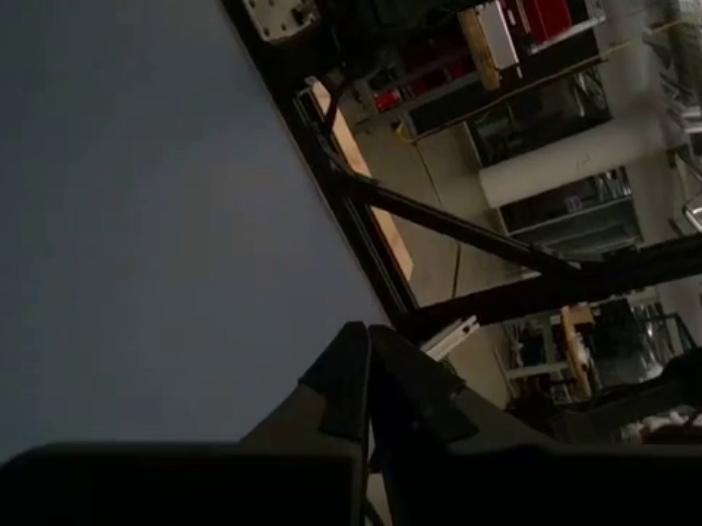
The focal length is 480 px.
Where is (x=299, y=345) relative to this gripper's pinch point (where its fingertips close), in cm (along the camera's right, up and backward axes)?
(-5.3, -5.5, -31.8)

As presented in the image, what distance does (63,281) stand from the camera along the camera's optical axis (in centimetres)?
24.7

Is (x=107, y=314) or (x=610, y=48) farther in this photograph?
(x=610, y=48)

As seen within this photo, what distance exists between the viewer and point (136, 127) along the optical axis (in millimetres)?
328

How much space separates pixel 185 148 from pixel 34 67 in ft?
0.381

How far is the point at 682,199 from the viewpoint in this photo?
4.423 metres

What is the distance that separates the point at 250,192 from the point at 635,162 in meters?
4.894

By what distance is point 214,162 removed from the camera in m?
0.397

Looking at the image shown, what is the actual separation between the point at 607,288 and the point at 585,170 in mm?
4534

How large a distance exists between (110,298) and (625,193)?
5.083 meters

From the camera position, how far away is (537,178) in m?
4.665

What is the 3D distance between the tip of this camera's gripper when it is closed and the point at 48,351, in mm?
199

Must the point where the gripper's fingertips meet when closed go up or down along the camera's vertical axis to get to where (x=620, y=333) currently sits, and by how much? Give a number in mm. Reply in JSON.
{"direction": "down", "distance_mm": 633}

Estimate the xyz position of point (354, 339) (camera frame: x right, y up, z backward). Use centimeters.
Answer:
(0.1, -1.5, -9.5)

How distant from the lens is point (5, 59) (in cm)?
25.5

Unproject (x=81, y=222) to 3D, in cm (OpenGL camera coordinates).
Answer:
(-15.7, 2.3, -26.7)

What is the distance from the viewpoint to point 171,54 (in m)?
0.389

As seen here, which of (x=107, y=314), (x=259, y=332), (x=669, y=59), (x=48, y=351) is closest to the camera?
(x=48, y=351)

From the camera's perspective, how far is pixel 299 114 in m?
0.537

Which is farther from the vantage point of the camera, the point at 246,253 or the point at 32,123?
the point at 246,253

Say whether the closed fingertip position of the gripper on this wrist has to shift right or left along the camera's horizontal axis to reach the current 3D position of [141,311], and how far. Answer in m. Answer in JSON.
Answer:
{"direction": "left", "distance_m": 0.135}

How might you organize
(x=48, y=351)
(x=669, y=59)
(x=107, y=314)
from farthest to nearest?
(x=669, y=59) > (x=107, y=314) > (x=48, y=351)

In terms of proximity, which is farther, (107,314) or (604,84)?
(604,84)

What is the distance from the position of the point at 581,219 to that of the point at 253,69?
4788 mm

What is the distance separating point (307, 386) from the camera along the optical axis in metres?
0.073

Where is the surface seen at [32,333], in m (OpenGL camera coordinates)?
(-0.157, -0.035, -0.225)

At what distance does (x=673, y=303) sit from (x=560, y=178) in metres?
1.553
